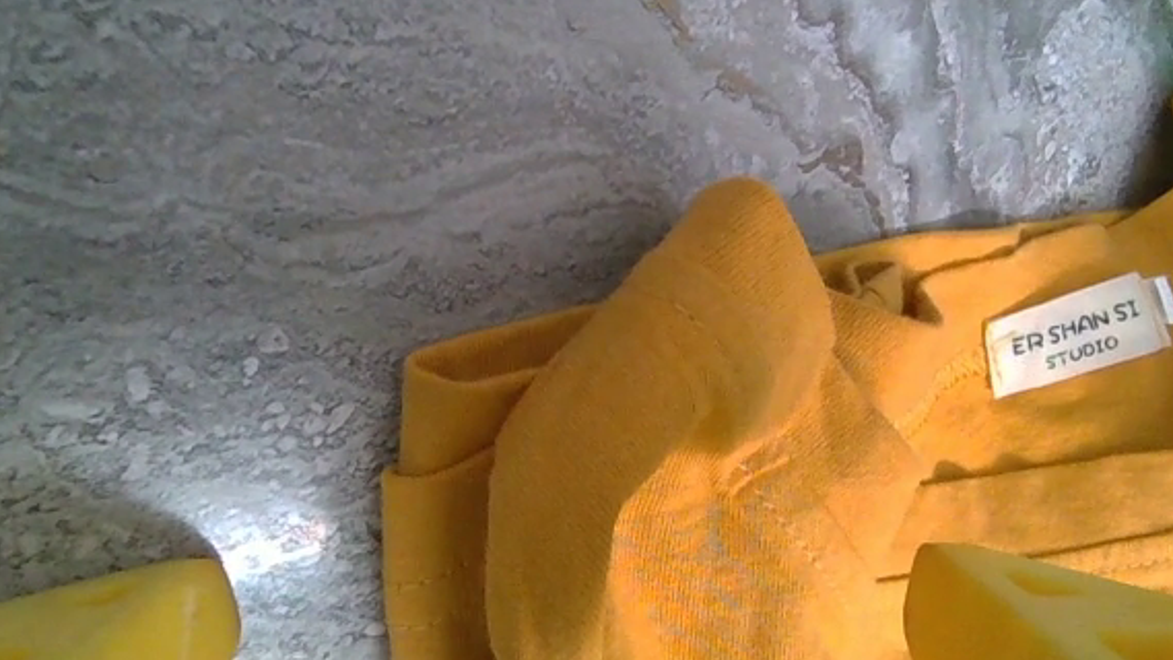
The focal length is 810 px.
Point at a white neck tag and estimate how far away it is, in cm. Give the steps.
Position in the image: (1081, 335)
Edge pixels: (1069, 293), (1092, 370)
Size in the image = sqrt((1092 - 1069)**2 + (370 - 293)**2) = 80 px
Physical size ~ 1.7 cm
Distance from the camera = focal length * physical size / size in the image = 810 * 1.7 / 80 = 17.2 cm
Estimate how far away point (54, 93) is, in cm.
7.0
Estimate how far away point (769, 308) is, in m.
0.09
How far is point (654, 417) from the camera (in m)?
0.08
